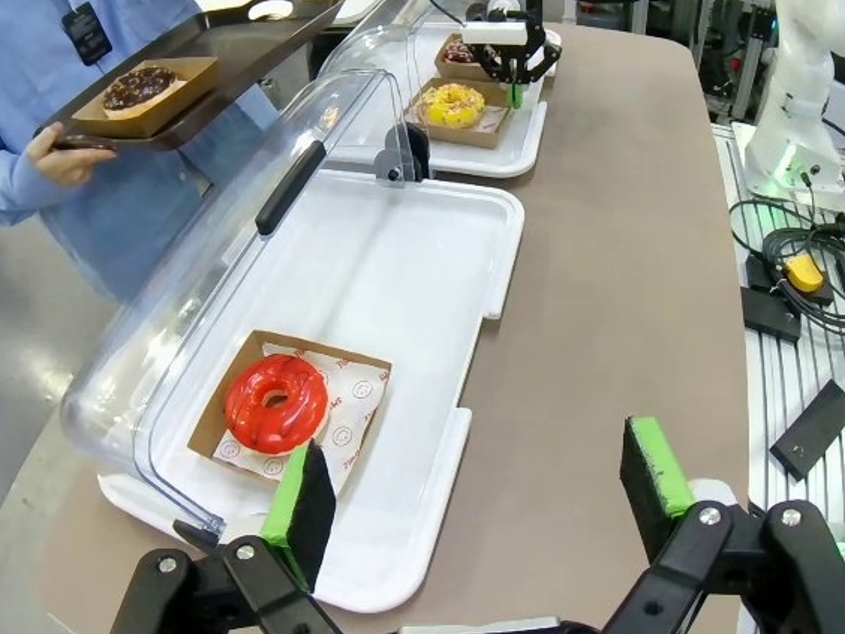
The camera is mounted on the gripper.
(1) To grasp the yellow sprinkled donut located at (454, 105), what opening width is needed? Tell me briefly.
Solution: Looks like 8.8 cm.
